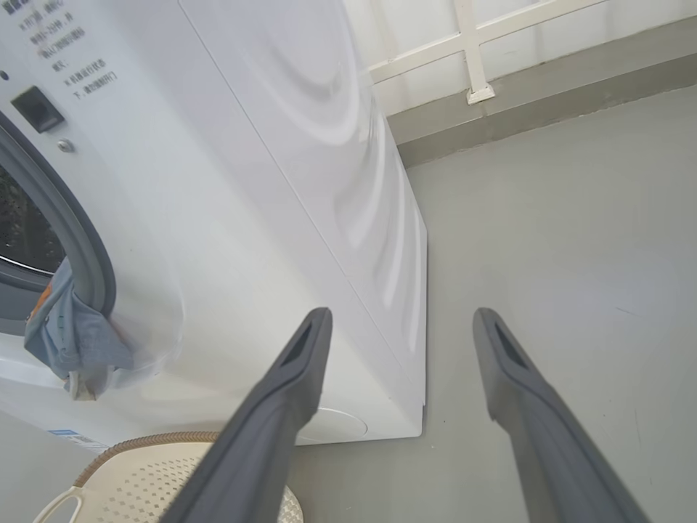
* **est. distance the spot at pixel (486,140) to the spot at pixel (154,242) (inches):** 30.2
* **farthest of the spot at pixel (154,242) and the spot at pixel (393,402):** spot at pixel (393,402)
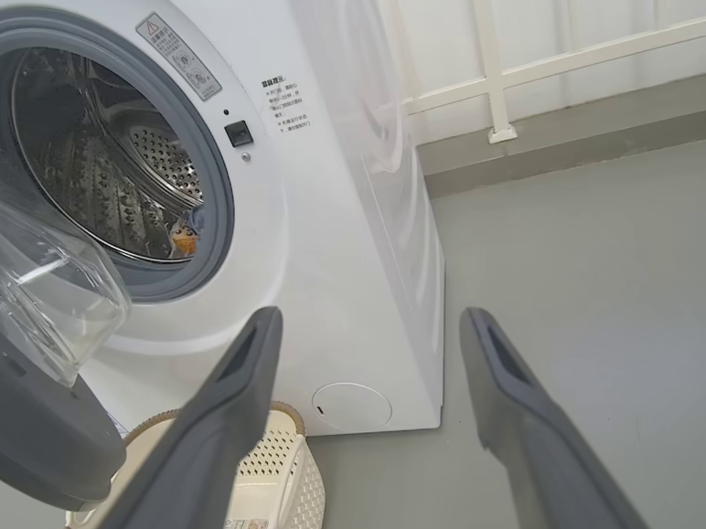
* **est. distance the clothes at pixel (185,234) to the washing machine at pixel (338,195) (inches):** 11.7
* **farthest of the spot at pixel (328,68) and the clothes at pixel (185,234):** clothes at pixel (185,234)
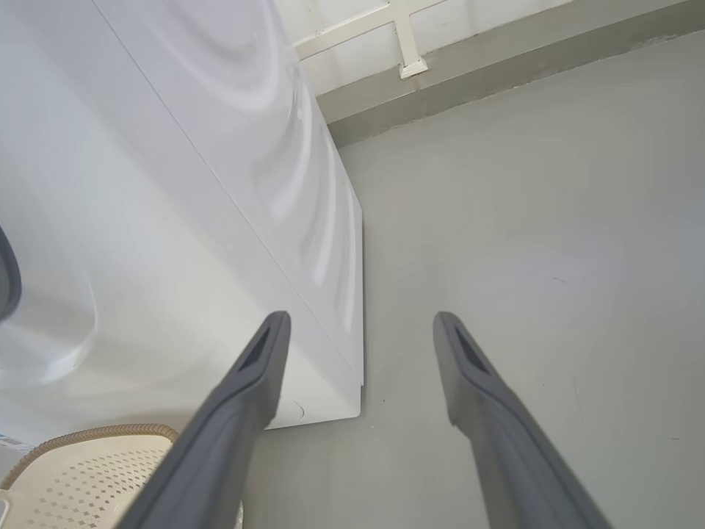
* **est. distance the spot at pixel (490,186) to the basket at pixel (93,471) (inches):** 26.9
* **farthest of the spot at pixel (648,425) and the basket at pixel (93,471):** basket at pixel (93,471)
